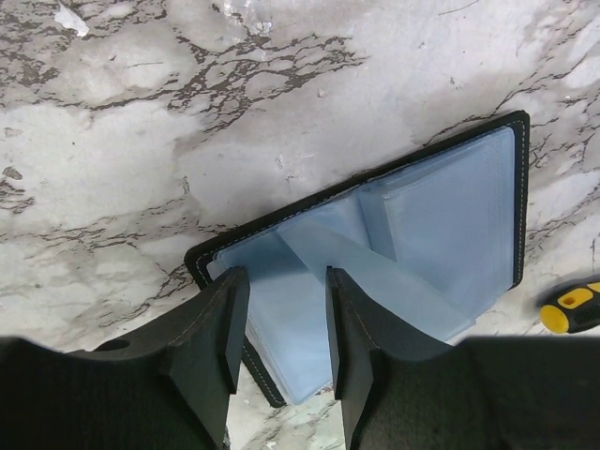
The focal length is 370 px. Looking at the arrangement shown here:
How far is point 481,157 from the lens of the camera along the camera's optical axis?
15.7 cm

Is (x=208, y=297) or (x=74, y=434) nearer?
(x=74, y=434)

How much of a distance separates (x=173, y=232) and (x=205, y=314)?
5.7 cm

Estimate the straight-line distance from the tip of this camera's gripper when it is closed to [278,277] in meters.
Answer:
0.009

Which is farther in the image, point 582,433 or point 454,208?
point 454,208

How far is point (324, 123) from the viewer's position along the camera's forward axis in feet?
0.46

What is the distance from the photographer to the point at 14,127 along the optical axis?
0.11 m

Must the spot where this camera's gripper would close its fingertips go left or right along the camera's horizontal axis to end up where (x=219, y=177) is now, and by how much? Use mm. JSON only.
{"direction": "left", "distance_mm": 24}

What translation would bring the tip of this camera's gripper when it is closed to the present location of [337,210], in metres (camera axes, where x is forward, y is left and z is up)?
(0.003, -0.021, 0.027)

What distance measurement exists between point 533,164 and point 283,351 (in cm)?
15.3

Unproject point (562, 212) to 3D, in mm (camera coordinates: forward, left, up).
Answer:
(205, -146, 10)

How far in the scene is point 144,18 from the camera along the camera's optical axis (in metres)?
0.11

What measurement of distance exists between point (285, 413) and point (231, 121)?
0.17m

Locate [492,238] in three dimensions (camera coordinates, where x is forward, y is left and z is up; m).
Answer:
(0.180, -0.093, -0.004)

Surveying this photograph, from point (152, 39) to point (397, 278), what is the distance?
0.442ft

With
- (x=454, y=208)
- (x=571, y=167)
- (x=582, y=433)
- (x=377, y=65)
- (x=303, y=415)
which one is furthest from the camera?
(x=303, y=415)

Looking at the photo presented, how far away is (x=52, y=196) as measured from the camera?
12.1cm

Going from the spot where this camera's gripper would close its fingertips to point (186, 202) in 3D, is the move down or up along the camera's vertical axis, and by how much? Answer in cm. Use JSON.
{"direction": "up", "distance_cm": 2.9}

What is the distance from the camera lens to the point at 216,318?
0.308 feet

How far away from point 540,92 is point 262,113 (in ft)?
0.42

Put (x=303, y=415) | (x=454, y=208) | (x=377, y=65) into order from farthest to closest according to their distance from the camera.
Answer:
(x=303, y=415), (x=454, y=208), (x=377, y=65)

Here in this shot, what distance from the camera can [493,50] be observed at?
0.483 ft

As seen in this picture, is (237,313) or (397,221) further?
(397,221)

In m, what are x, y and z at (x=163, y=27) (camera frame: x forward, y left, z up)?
(0.110, 0.042, 0.061)

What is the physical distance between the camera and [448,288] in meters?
0.18

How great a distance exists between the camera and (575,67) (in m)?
0.16

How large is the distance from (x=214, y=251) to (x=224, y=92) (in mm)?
60
